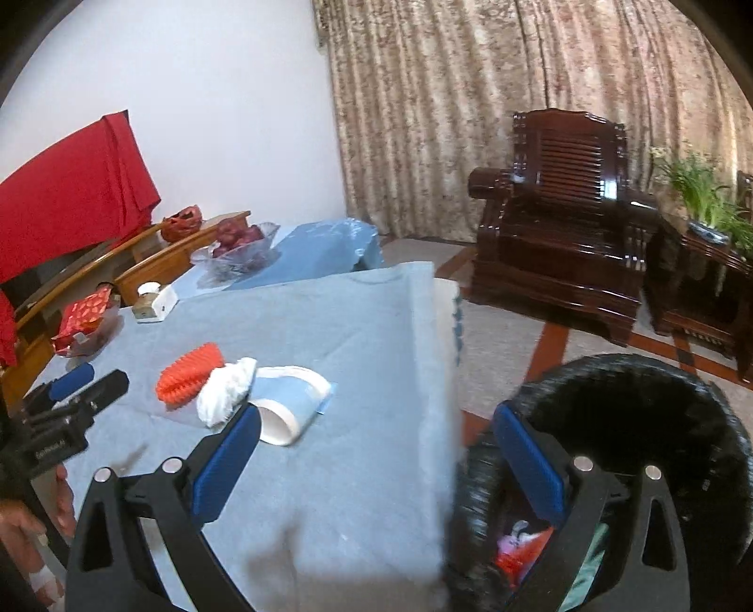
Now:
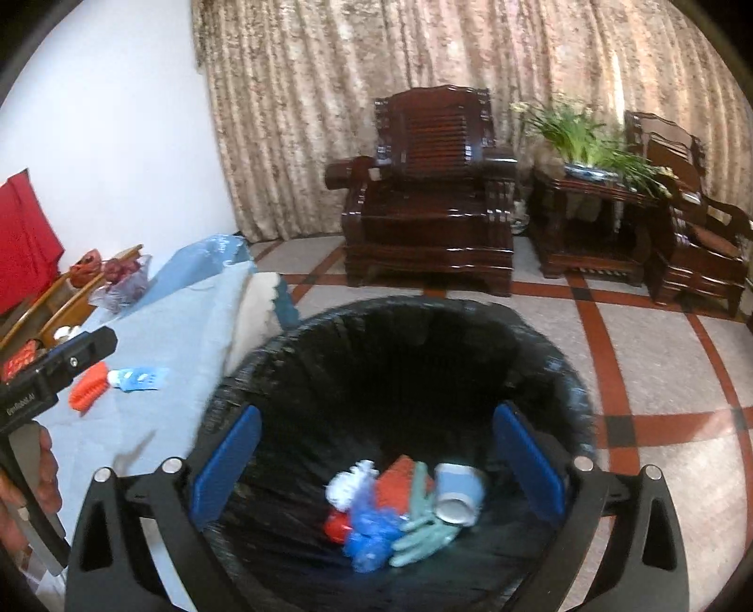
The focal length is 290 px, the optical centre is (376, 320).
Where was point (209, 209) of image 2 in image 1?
[321, 191]
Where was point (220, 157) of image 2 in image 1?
[338, 140]
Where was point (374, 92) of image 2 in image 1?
[511, 105]
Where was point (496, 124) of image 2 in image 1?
[628, 163]
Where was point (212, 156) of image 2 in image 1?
[329, 138]
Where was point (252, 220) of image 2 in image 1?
[365, 210]
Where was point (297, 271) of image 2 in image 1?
hidden
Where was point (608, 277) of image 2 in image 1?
[706, 344]
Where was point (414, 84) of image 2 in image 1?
[552, 104]
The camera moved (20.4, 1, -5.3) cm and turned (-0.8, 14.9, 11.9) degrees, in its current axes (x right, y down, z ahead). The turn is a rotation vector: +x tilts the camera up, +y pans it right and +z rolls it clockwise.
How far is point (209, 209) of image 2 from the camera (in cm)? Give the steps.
Match in image 1: (321, 191)
Lens distortion: too large to triangulate
Estimated depth ≈ 208.1 cm
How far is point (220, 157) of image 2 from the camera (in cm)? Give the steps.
Match in image 1: (338, 140)
Lens distortion: too large to triangulate
Estimated depth ≈ 204.9 cm
